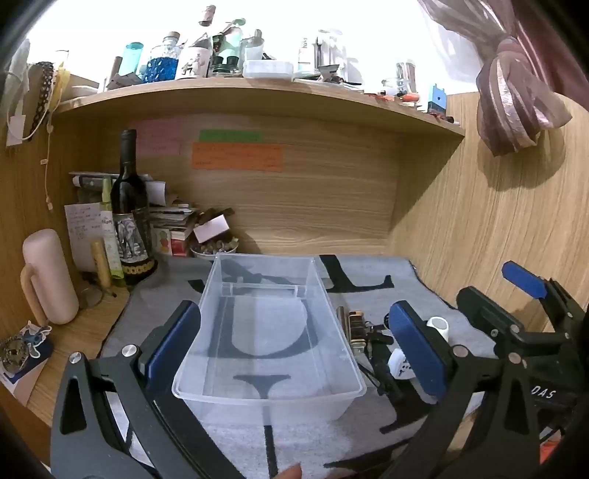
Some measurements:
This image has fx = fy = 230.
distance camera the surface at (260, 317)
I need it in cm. around 33.7 centimetres
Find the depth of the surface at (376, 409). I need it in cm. around 19.1 centimetres
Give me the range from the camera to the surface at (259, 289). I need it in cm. around 39.0 centimetres
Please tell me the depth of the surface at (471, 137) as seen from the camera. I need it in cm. around 30.2 centimetres
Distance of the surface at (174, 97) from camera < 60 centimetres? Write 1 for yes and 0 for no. 1
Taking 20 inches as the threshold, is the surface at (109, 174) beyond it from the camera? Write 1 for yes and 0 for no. 0
